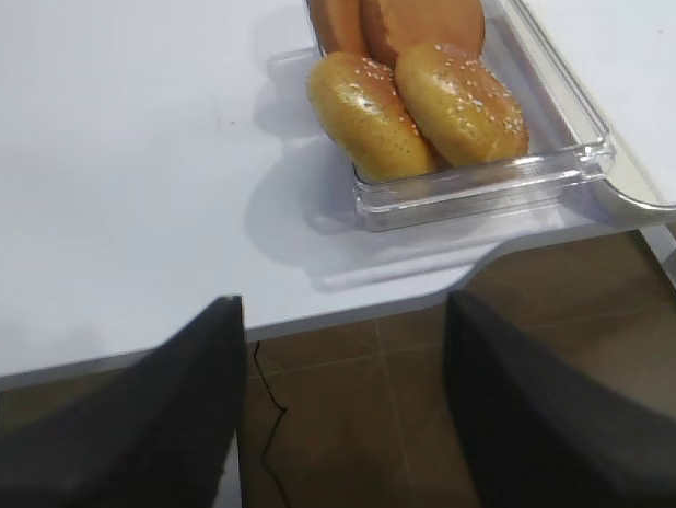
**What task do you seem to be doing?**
You seem to be getting ready to pick up a bun from the clear container, though your gripper isn't holding anything yet.

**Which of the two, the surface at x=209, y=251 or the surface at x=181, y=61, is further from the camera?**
Between the surface at x=209, y=251 and the surface at x=181, y=61, the greater distance from the camera belongs to the surface at x=181, y=61.

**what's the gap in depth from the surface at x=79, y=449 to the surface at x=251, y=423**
The difference in camera distance, the surface at x=251, y=423 minus the surface at x=79, y=449, is 102.8 cm.

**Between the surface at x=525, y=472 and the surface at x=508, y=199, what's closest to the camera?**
Depth-wise, of the surface at x=525, y=472 and the surface at x=508, y=199, the nearer is the surface at x=525, y=472.

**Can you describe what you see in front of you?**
A clear plastic container holding bread buns, some topped with sesame seeds, sits on a white table. Your two dark, blurry gripper fingers are in the foreground, and a brown tiled floor with a thin black cable shows below the table's edge.

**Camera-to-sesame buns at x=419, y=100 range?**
Measured from the camera, the sesame buns at x=419, y=100 are 27.0 cm away.

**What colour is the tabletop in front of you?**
The tabletop is white.

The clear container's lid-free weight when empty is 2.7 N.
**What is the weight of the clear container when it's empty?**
The clear container weighs 2.7 N when it's empty.

